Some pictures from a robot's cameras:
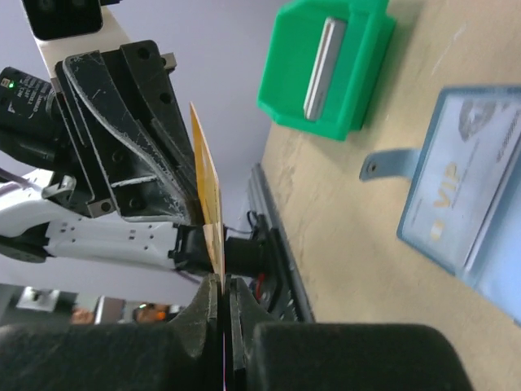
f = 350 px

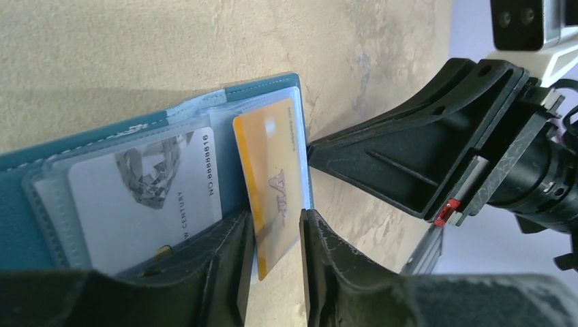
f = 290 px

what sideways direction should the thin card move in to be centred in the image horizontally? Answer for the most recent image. right
